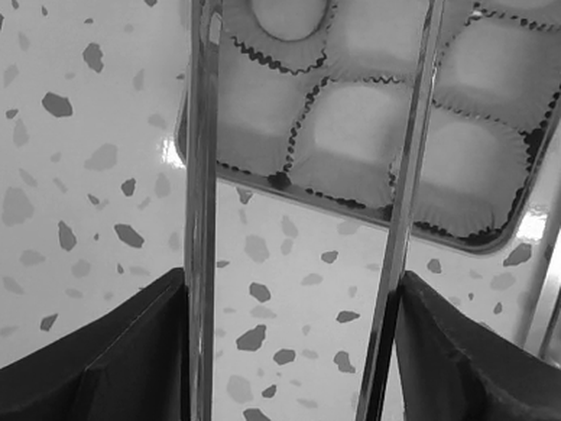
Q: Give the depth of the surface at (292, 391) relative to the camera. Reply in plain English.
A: In this image, the depth of the surface at (292, 391) is roughly 40.1 centimeters.
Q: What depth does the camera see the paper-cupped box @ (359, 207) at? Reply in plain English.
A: The distance between the lens and the paper-cupped box @ (359, 207) is 31.5 centimeters.
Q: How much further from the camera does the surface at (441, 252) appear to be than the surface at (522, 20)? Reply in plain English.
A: The range offset of the surface at (441, 252) beyond the surface at (522, 20) is 8.5 centimeters.
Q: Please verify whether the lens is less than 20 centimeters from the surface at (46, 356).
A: Yes
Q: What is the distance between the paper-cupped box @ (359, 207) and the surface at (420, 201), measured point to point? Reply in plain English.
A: Measured point to point, the paper-cupped box @ (359, 207) and the surface at (420, 201) are 4.0 centimeters apart.
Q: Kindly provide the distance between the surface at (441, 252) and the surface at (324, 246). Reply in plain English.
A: The 3D distance between the surface at (441, 252) and the surface at (324, 246) comes to 7.4 centimeters.
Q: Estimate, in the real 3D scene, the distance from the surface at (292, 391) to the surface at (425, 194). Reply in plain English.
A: A string stretched from the surface at (292, 391) to the surface at (425, 194) would measure 17.2 centimeters.
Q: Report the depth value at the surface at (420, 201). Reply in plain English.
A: The estimated depth of the surface at (420, 201) from the camera is 32.7 centimeters.
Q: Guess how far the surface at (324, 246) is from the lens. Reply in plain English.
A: The surface at (324, 246) is at a depth of 35.9 centimeters.
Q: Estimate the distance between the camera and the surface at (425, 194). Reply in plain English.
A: As far as I can tell, the surface at (425, 194) is 33.0 centimeters from the camera.
